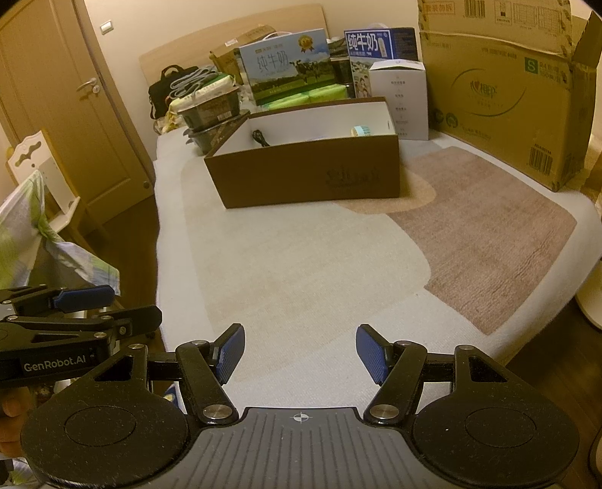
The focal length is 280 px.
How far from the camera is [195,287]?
1.392ft

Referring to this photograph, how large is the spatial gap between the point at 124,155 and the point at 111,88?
506 millimetres

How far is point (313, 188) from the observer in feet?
1.628

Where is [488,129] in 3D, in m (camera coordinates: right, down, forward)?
(0.418, -0.264, 0.500)

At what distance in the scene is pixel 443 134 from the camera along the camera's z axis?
2.086 ft

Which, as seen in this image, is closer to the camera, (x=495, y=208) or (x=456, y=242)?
(x=456, y=242)

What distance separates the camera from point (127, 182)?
1774 millimetres

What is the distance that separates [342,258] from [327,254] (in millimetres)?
26

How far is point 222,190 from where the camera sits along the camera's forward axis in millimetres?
535

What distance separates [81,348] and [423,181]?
1.814 ft

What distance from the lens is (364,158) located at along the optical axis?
17.19 inches

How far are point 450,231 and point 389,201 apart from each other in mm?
121

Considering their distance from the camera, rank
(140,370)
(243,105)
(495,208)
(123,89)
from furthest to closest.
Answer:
(123,89)
(243,105)
(495,208)
(140,370)

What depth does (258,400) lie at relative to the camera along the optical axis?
0.901 ft

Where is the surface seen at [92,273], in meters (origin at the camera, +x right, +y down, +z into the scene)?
(-0.652, 0.082, 0.716)

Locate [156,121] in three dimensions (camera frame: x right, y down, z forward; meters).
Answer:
(-0.902, -0.788, 1.509)

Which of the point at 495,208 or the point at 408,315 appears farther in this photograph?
the point at 495,208

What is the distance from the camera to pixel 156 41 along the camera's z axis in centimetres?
132.4

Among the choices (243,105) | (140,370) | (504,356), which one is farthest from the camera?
(243,105)

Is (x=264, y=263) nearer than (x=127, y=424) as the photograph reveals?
No

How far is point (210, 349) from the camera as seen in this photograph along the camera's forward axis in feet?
0.305

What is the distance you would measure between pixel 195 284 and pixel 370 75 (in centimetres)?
57.3

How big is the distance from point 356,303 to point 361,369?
8.8 cm
